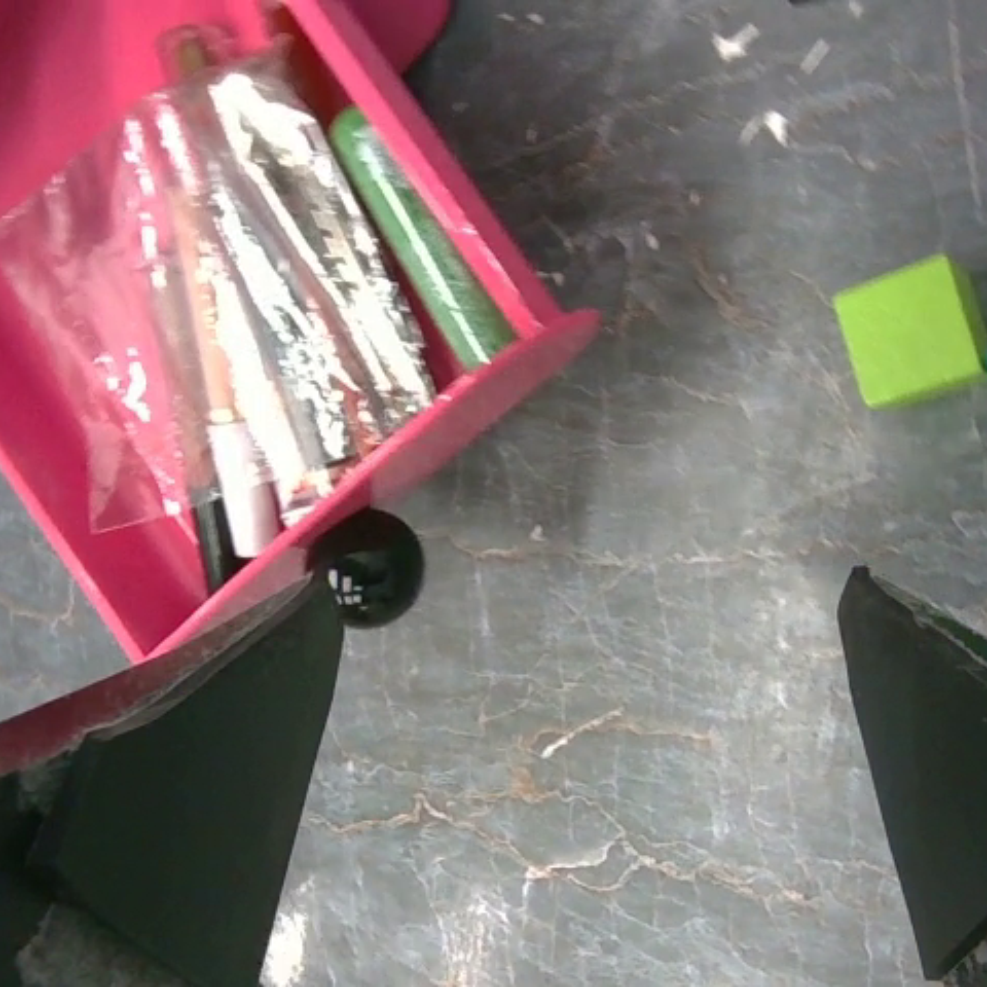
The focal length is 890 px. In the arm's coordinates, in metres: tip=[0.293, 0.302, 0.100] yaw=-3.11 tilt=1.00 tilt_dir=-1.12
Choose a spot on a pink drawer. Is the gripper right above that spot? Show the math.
Pink drawer: pixel (496, 377)
Spot straight below the gripper: (779, 558)
Error right in the picture ≈ -0.032 m
Error up in the picture ≈ 0.041 m
Picture right, in the arm's axes = (cos(yaw), sin(yaw)) = (cos(-3.11), sin(-3.11)) = (-1.000, -0.032)
Picture up, in the arm's axes = (-sin(yaw), cos(yaw)) = (0.032, -1.000)
Move = error right × picture right + error up × picture up = -0.032 × (-1.000, -0.032) + 0.041 × (0.032, -1.000) = (0.033, -0.040) m
New position = tip + move = (0.293, 0.302) + (0.033, -0.040) = (0.326, 0.262) m
Distance to move = √(0.033² + (-0.040)²) = 0.052 m
Lined up (within 0.02 m)? 0.052 ≥ 0.02, so no
